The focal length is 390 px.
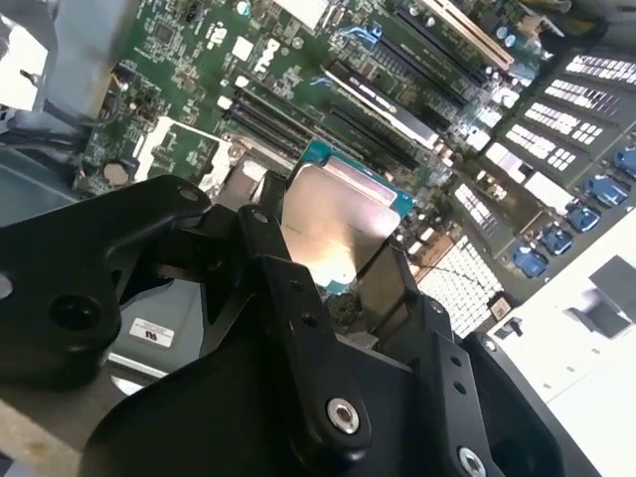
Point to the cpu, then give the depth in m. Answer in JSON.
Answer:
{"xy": [333, 224], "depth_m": 0.139}

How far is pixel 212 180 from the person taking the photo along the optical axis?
1.112ft

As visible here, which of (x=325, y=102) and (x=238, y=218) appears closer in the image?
(x=238, y=218)

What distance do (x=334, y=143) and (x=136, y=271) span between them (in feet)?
0.86

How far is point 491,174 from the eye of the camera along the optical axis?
31.5cm

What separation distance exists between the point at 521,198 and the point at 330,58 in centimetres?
17.5

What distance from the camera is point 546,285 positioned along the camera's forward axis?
0.23 meters

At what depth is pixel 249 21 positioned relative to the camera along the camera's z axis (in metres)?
0.29

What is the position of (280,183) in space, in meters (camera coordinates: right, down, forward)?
(-0.013, -0.019, 0.140)

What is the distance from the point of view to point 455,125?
0.33 m

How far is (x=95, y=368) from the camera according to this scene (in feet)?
0.20

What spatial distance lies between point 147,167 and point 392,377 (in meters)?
0.28

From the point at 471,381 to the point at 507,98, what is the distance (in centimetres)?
30.0

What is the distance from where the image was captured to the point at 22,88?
0.754 ft

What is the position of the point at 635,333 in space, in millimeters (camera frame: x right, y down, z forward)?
(402, 121, 491)

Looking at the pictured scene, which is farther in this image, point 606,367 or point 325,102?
point 606,367

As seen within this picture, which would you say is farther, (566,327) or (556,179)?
(566,327)

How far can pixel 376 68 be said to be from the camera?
30.5 cm
